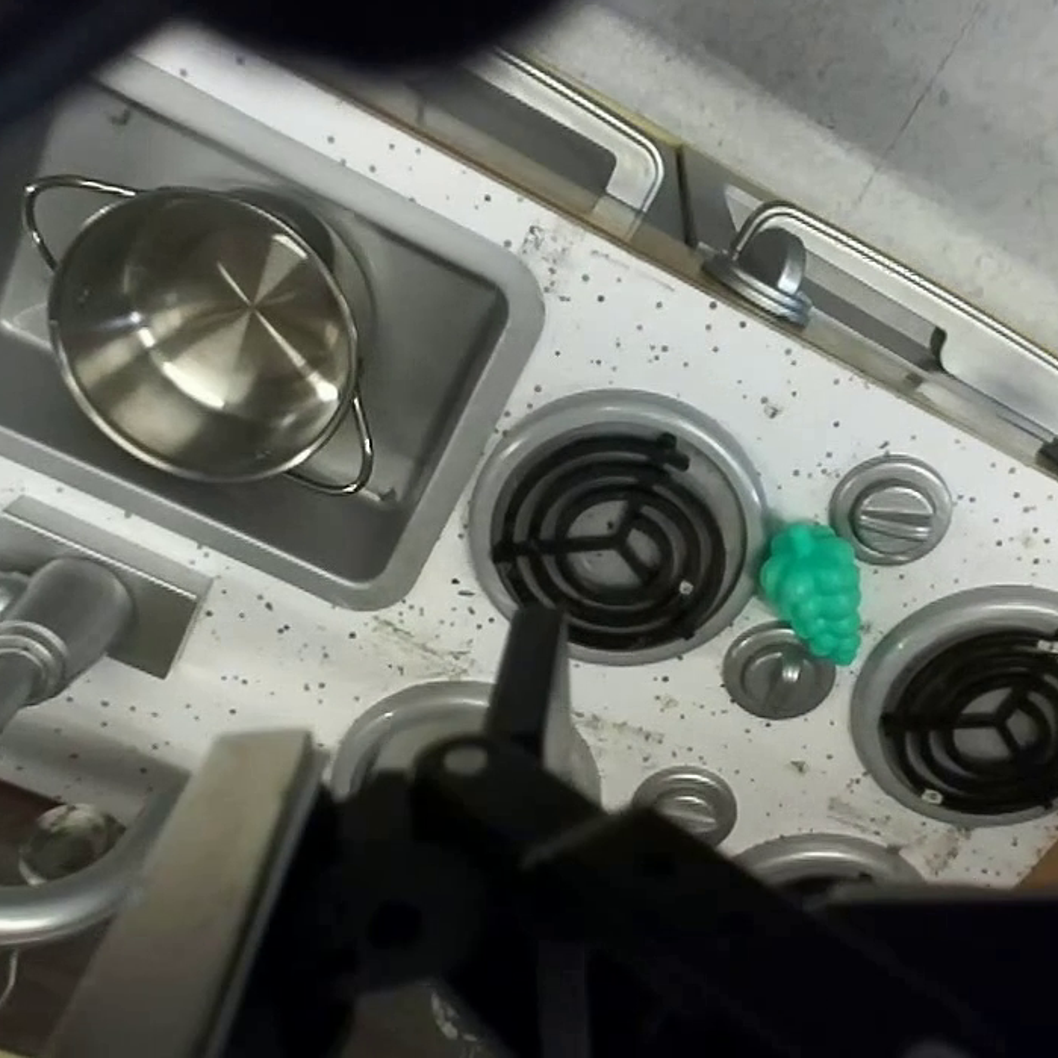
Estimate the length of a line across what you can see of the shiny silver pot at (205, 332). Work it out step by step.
Physical size ≈ 13.4 cm
Opposite edges: (47, 324), (359, 344)
Size in the image = √((359 − 47)² + (344 − 324)²) = 313 px
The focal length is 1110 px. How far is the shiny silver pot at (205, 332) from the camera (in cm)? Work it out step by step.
Depth = focal length × physical size / size in the image = 1110 × 13.4 / 313 = 47.5 cm
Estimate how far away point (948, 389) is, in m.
0.568
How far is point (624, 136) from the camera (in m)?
0.591
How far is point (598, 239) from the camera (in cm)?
46.8
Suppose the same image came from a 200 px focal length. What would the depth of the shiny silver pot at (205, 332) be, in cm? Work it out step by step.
Depth = focal length × physical size / size in the image = 200 × 13.4 / 313 = 8.6 cm
